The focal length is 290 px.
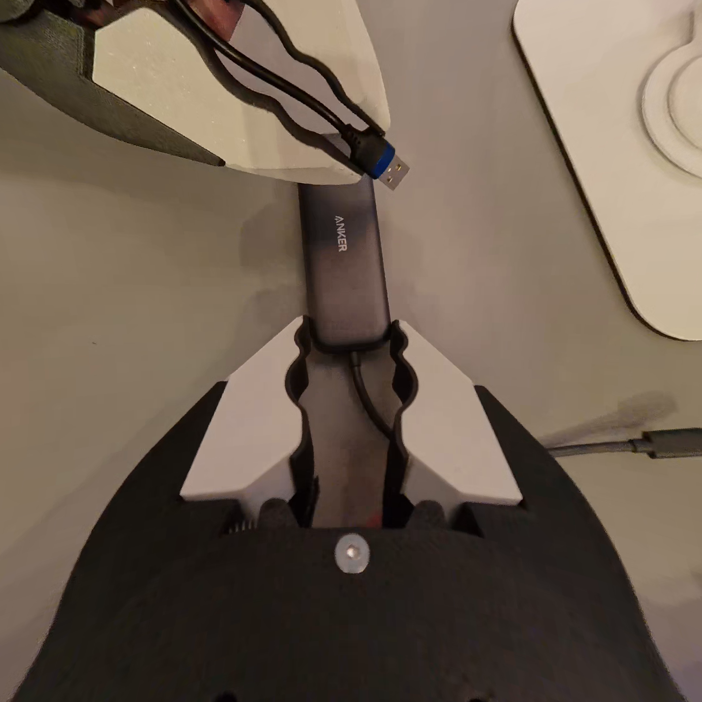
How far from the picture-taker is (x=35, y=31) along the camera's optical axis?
3.27 inches

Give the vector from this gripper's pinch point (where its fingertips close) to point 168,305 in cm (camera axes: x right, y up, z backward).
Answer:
(-10.1, 1.1, -1.0)

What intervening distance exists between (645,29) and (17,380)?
0.405 metres

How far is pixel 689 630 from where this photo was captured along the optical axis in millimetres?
134

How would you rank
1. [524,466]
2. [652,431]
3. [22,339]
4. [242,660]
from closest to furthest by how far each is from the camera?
[242,660], [524,466], [652,431], [22,339]

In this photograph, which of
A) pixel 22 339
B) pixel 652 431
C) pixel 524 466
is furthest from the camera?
pixel 22 339

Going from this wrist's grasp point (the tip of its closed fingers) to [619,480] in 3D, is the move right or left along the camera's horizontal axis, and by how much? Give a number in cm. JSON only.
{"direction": "right", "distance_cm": 13.0}

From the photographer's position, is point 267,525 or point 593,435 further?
point 593,435

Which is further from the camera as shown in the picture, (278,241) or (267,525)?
(278,241)

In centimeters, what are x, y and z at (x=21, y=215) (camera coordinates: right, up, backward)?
(-19.2, 7.9, -17.2)

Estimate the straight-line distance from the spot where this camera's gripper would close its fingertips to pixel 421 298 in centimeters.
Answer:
4.0

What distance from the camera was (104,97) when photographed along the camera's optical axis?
0.095 meters

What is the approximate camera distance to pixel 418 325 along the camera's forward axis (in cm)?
15.7

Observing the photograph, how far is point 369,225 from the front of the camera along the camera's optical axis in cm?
15.1

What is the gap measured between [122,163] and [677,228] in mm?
311

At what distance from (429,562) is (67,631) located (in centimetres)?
5.6

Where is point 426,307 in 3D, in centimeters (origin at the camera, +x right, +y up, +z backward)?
(4.0, 2.3, -15.8)

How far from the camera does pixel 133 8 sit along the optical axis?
8.3 cm

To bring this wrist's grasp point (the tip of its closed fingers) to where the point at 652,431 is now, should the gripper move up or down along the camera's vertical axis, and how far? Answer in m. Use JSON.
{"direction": "down", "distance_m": 0.051}

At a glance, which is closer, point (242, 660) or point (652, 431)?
point (242, 660)

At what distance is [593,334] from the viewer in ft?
0.504

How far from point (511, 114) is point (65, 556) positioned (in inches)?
13.24

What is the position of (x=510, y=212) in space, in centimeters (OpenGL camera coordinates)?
(8.9, 7.7, -16.4)

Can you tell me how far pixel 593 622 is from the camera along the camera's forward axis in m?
0.045

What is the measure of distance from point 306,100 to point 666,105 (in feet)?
0.647

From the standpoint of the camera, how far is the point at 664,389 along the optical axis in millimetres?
148

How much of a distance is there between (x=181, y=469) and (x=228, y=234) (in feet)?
0.461
